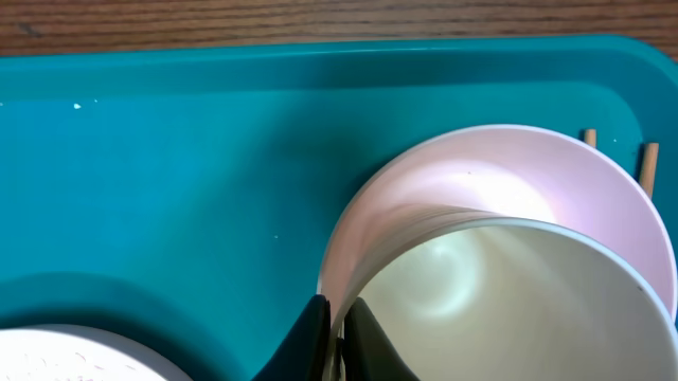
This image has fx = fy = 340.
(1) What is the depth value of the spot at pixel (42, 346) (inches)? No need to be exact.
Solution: 6
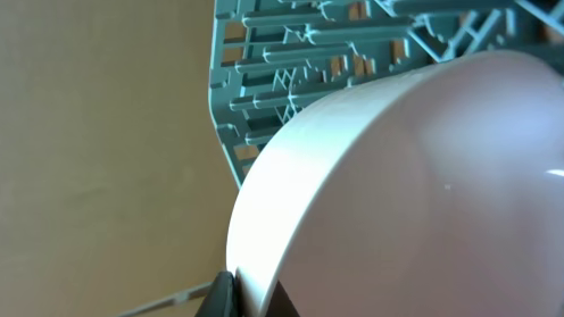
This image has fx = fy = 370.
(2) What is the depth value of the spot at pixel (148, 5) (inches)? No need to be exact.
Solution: 16
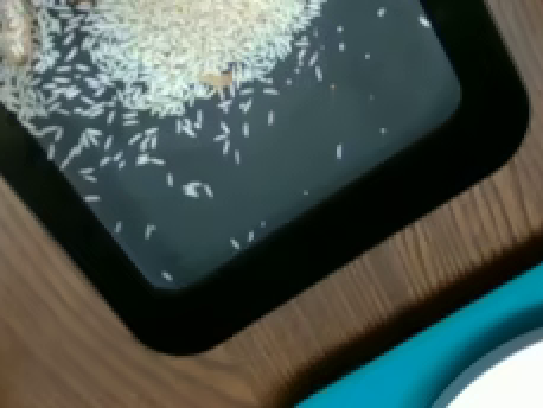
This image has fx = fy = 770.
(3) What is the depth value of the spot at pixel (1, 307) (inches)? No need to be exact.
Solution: 13
